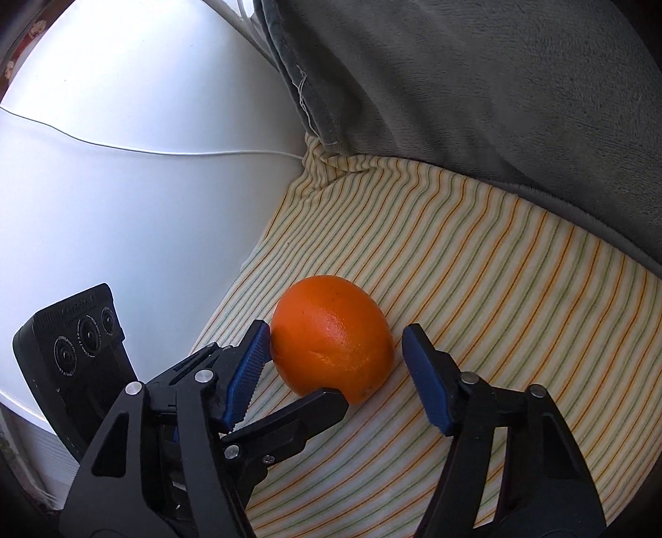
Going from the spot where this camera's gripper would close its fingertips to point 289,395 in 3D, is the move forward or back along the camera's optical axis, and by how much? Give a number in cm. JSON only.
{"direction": "forward", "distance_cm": 2.8}

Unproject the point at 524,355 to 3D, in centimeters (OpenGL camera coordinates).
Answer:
(9.0, -4.4, -8.8)

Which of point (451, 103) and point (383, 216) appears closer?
point (451, 103)

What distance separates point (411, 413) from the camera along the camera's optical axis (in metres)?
0.110

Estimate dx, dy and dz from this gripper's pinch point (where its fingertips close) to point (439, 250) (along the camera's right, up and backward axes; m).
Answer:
(0.061, 0.043, -0.012)

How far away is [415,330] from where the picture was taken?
104 millimetres

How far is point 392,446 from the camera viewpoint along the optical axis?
105mm

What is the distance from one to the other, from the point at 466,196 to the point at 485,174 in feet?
0.073

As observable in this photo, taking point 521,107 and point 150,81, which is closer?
point 521,107

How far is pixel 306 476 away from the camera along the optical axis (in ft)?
0.385

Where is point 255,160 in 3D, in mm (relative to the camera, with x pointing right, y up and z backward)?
(-77, 100, -230)

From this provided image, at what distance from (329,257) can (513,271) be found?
0.129 meters

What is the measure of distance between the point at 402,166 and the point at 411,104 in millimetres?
50

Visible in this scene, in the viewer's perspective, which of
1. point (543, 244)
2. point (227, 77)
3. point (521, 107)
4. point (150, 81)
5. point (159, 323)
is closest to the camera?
point (521, 107)

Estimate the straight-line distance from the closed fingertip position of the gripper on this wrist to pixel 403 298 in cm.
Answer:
4.5

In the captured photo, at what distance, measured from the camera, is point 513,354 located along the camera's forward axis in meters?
0.092

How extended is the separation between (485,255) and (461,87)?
0.089m

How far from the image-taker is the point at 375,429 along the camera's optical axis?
115 mm

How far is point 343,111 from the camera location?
158 mm

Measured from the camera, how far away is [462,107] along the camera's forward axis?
0.106m

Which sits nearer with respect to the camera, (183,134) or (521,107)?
(521,107)

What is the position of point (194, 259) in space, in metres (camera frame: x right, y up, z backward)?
(-0.141, 0.002, -0.232)

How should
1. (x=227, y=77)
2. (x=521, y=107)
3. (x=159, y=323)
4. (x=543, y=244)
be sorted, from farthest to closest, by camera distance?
(x=159, y=323) > (x=227, y=77) > (x=543, y=244) > (x=521, y=107)

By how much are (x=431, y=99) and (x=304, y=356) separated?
0.498ft

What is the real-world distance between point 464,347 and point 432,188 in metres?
0.100

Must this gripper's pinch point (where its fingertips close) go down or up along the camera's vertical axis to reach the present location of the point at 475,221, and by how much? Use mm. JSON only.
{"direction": "up", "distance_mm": 60}

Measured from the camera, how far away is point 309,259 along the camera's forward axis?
0.209 meters
